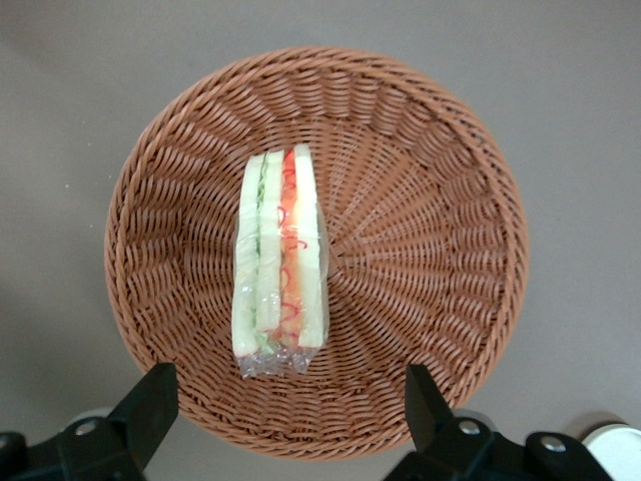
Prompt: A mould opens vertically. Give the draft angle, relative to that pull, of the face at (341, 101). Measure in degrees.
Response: around 27 deg

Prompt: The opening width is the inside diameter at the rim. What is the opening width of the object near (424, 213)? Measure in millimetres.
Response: around 272 mm

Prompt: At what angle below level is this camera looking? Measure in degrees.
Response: around 82 deg

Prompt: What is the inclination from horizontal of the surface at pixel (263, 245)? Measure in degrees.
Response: around 47 deg

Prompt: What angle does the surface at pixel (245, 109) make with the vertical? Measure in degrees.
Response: around 29 deg

